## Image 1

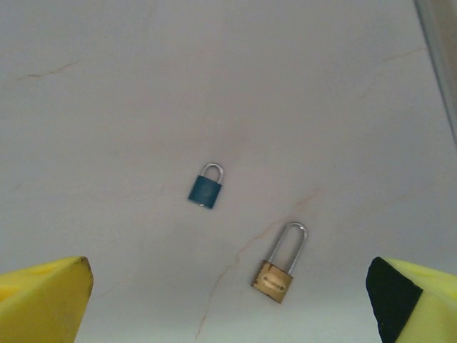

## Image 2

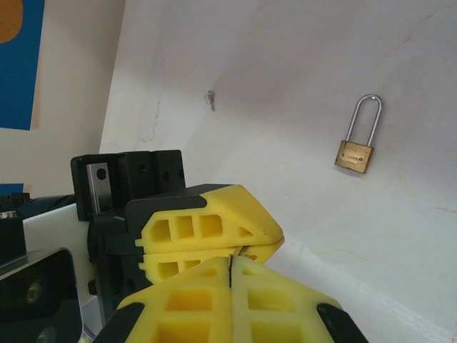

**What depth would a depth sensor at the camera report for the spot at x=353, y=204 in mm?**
Its depth is about 276 mm.

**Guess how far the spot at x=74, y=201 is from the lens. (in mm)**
Somewhere near 188 mm.

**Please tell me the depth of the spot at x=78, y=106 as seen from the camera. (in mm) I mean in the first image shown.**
264 mm, roughly.

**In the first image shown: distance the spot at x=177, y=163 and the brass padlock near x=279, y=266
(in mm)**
About 136 mm.

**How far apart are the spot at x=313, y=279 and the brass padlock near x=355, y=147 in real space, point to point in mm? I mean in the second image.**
148 mm

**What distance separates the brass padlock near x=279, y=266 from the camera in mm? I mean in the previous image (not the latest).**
Depth: 262 mm.

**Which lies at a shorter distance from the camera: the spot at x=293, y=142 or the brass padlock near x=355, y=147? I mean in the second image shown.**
The brass padlock near x=355, y=147 is closer.

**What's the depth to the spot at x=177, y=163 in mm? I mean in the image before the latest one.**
Looks like 268 mm.

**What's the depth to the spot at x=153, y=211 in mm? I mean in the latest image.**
The spot at x=153, y=211 sits about 129 mm away.

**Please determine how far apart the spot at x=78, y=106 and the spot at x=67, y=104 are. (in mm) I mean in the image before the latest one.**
Around 11 mm, point to point.

